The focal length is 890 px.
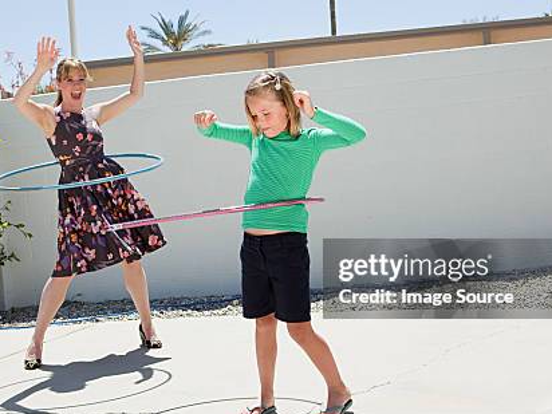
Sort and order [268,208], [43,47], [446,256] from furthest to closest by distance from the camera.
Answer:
[446,256]
[43,47]
[268,208]

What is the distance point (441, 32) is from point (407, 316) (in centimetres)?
923

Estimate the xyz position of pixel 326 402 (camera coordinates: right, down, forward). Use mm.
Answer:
(222, 867, 3952)

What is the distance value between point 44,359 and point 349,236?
2.86 meters

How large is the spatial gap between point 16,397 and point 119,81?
1098cm

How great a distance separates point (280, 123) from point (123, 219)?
76.0 inches

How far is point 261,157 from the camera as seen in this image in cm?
381

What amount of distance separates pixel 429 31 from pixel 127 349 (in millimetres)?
9961

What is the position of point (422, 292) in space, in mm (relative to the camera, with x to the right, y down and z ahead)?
(1083, 633, 6590)

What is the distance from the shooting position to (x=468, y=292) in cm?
645

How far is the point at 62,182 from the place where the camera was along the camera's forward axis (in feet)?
17.5

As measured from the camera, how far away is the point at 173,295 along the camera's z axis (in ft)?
24.7

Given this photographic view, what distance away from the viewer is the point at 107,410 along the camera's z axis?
417 cm

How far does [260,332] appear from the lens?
3.83 m

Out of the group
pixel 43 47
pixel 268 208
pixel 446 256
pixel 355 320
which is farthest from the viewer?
pixel 446 256

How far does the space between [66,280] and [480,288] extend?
2992mm

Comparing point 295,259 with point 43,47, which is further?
point 43,47

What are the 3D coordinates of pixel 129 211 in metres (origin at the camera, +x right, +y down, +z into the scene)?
(-0.90, 0.02, 5.40)

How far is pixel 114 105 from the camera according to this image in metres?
5.44

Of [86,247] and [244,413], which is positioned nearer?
[244,413]

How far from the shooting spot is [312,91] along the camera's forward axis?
24.1ft

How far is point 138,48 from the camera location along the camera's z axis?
5383mm

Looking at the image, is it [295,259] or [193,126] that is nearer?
[295,259]
